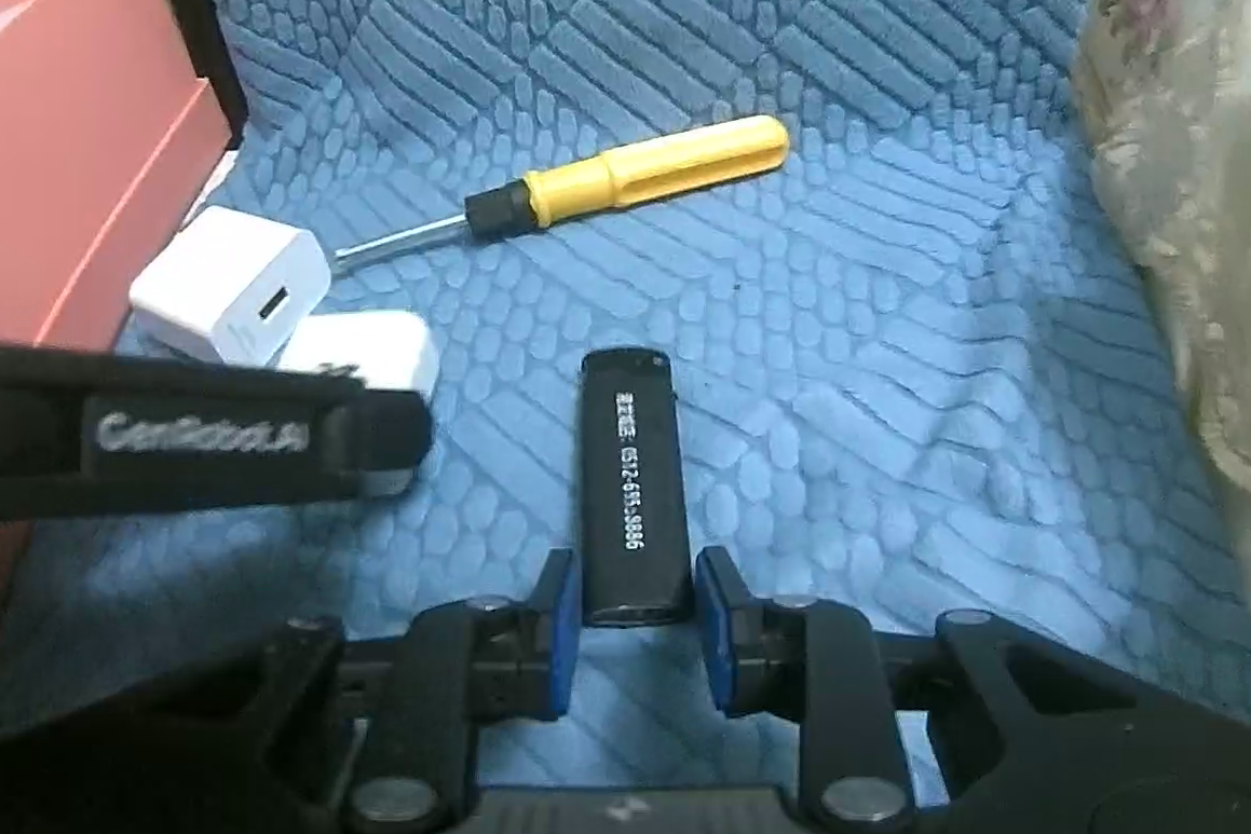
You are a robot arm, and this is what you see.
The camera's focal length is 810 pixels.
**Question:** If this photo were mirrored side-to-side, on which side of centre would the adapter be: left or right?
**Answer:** right

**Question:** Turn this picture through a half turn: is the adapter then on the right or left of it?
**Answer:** right

